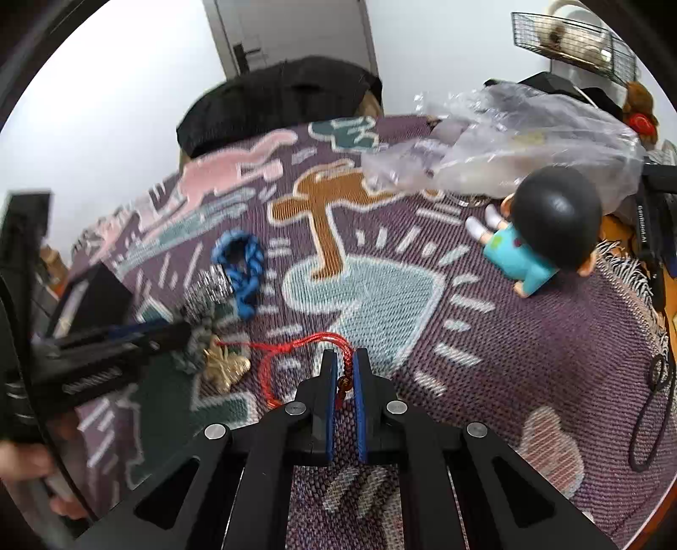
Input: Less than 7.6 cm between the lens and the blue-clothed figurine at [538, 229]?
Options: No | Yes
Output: No
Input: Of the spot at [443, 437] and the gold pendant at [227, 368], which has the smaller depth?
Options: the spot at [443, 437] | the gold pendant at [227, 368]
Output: the spot at [443, 437]
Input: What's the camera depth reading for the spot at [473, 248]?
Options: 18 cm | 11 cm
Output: 18 cm
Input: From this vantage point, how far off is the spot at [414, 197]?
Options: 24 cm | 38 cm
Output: 24 cm
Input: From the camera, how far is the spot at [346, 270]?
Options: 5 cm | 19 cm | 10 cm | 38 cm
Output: 19 cm
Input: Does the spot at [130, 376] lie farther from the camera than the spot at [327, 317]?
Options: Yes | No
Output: No
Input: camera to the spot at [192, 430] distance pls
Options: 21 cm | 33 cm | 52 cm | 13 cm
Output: 13 cm
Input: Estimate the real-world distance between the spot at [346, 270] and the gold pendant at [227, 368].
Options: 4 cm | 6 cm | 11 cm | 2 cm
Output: 11 cm
